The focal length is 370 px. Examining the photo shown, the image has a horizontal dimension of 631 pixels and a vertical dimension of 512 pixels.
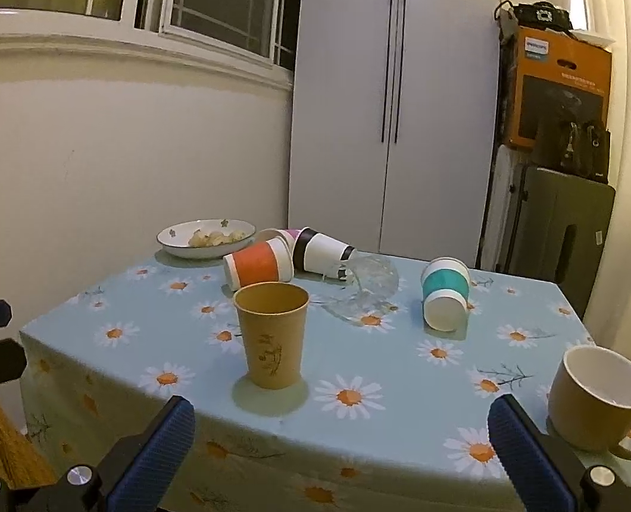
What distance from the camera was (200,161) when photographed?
4.046 feet

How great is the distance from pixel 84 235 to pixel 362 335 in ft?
2.443

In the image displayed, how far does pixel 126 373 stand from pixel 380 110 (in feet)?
5.433

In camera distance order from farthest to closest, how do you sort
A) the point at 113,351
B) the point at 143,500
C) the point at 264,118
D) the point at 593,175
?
the point at 264,118 → the point at 593,175 → the point at 113,351 → the point at 143,500

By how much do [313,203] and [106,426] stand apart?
1.662 metres

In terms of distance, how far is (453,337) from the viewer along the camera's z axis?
0.430 metres

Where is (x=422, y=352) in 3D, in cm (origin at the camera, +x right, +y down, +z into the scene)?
(12.3, 11.0, 39.7)

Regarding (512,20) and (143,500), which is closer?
(143,500)

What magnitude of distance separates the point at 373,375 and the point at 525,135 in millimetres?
1338

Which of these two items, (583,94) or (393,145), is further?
(393,145)

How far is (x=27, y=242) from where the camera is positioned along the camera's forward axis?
0.618 meters

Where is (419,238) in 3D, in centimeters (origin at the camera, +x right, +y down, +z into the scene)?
(52.6, -9.7, 180.2)

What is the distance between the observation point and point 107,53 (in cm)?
70.8

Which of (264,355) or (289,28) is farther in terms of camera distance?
(289,28)

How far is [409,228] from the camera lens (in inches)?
71.04

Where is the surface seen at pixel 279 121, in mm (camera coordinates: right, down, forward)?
(-188, -688, 1775)

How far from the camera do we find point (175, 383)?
0.331 meters

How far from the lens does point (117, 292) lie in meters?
0.528

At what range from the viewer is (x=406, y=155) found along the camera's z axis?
1699 millimetres

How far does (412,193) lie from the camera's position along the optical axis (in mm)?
1745

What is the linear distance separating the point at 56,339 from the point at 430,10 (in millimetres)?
1899

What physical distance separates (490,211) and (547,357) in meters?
1.394

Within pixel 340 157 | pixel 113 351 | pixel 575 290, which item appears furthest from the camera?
pixel 340 157
